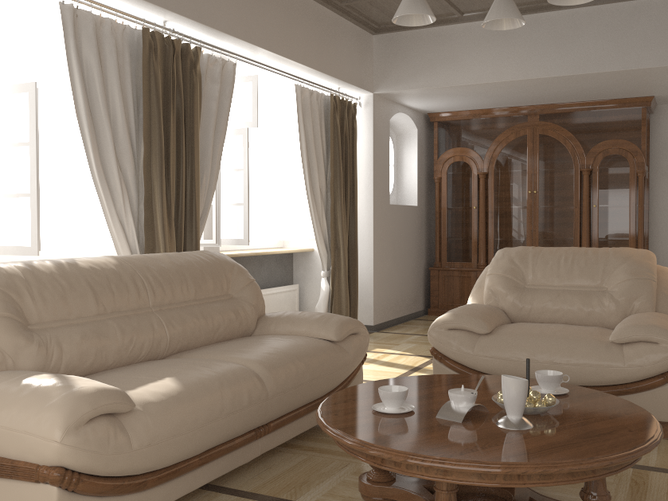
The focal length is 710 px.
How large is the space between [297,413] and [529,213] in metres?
5.06

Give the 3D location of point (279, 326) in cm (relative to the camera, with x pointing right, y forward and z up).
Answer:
(-29, 373, -40)

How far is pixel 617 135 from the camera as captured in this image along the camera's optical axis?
712 centimetres

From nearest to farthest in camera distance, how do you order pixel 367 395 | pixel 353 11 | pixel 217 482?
pixel 367 395, pixel 217 482, pixel 353 11

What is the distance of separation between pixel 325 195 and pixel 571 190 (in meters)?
2.77

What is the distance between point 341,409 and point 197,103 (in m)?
2.69

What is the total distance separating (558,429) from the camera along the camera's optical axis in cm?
222

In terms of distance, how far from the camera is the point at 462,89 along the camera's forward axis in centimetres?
659

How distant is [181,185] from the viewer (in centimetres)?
444

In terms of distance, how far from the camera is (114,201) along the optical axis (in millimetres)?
4062

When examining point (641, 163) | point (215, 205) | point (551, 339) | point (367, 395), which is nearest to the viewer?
point (367, 395)

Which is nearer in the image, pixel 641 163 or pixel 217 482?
pixel 217 482

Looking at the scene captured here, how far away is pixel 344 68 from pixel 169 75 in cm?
227

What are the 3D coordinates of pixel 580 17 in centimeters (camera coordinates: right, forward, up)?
(207, 588, 195)

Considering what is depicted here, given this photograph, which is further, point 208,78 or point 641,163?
point 641,163

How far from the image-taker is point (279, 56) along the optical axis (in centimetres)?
530

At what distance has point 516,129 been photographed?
7.58 m

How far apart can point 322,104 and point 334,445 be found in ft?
12.0

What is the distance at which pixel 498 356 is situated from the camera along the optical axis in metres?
3.72

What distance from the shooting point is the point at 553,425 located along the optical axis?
2.27 m

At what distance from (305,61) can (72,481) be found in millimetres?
4195

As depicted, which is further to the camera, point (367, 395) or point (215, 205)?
point (215, 205)

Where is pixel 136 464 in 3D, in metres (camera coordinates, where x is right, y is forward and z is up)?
(-0.62, 2.23, -0.67)
